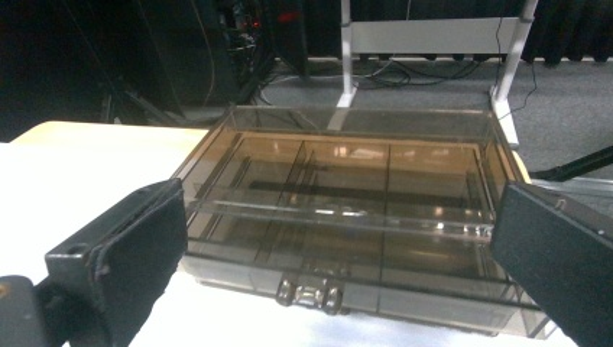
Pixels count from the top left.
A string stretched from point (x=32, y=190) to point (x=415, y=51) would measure 1.52 m.
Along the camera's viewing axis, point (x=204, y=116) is 1.60 m out.
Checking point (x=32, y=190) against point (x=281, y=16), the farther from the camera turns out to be point (x=281, y=16).
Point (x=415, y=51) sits 1.49 m from the camera.
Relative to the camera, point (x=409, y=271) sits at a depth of 0.20 m.
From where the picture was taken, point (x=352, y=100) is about 1.69 m away.
